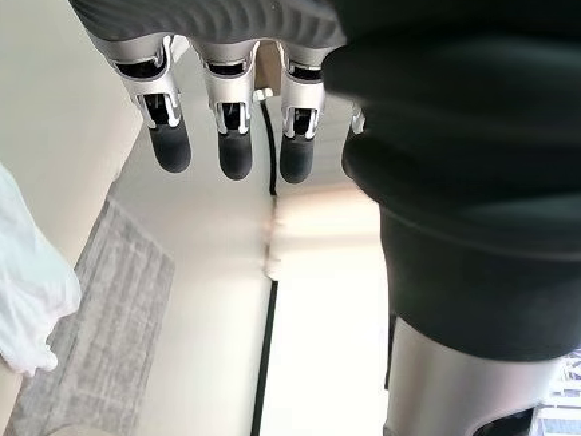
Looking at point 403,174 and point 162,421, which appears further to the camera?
point 162,421

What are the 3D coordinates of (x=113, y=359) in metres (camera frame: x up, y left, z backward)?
(-0.372, 0.469, -1.027)

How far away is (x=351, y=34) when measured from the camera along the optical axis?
66 millimetres

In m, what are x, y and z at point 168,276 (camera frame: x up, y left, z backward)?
(-0.194, 0.410, -1.336)

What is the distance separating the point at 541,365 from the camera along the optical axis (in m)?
0.064

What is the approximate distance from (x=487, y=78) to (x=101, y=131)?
18.66 inches

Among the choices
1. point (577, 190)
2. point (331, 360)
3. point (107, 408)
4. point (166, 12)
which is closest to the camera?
point (577, 190)

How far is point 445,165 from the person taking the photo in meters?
0.059

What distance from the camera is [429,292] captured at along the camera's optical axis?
0.208 ft

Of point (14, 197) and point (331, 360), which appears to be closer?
point (14, 197)

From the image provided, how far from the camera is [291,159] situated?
6.40 inches

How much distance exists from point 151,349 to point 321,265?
1.313 m

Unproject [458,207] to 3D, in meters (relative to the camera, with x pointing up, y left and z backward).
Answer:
(0.001, -0.022, -0.057)

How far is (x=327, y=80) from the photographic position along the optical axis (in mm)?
73

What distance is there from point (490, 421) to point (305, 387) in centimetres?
213.8

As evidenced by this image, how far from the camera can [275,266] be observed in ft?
7.913

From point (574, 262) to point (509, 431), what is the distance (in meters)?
0.039

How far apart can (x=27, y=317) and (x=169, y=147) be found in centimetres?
28.4

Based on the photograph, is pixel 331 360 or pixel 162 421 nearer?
pixel 162 421

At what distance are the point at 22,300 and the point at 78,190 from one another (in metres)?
0.130

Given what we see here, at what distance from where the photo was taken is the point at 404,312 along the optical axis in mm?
70

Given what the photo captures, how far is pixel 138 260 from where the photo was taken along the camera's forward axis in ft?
3.877

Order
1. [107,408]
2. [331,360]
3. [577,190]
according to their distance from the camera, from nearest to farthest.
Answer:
[577,190], [107,408], [331,360]
